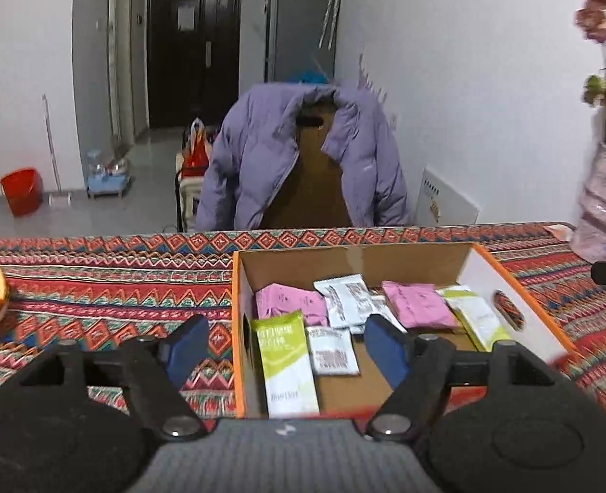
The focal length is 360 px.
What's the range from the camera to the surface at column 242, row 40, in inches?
Roughly 154.7 in from the viewpoint.
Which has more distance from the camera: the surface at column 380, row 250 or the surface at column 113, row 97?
the surface at column 113, row 97
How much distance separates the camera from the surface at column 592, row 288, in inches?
It's 19.3 in away.
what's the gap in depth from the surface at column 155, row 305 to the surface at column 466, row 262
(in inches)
That's about 2.5 in.
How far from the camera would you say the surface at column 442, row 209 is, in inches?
It's 54.9 in away.
